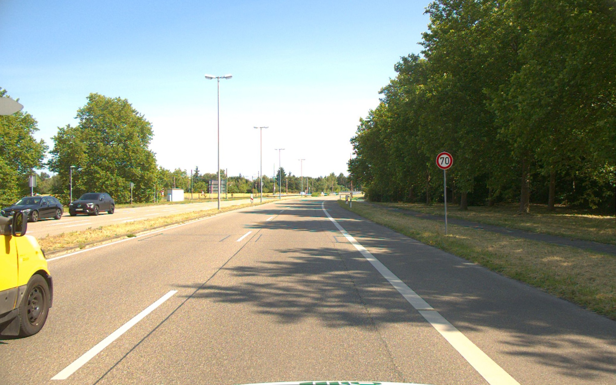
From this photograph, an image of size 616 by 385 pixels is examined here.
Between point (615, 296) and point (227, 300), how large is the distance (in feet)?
18.0

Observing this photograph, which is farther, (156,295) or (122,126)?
(122,126)

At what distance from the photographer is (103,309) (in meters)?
6.86

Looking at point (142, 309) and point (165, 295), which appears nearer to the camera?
point (142, 309)

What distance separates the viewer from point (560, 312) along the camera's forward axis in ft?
22.7

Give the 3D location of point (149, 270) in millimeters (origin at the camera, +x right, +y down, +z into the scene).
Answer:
(-3254, 1536, 10333)

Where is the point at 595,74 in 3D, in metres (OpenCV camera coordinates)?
(10.54, -4.09, 19.35)

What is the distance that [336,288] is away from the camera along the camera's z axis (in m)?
8.57

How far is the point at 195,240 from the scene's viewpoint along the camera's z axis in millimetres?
16286

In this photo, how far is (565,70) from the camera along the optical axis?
1941cm

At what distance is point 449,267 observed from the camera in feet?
36.1

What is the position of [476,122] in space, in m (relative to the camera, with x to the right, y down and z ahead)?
(10.10, -3.92, 31.92)

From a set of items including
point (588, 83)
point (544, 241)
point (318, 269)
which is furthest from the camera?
point (588, 83)

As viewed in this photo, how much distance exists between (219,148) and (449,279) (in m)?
33.3

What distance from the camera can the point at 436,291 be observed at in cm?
824

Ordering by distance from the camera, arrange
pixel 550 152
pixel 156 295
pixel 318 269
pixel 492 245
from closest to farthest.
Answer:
pixel 156 295
pixel 318 269
pixel 492 245
pixel 550 152

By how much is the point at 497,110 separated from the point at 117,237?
57.5 ft

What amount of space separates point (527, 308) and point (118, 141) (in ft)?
259

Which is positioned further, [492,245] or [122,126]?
[122,126]

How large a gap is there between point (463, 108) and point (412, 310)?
26.4 metres

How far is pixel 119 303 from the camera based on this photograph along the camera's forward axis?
23.8 ft

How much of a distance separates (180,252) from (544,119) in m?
17.2

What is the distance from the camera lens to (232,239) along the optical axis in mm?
17087
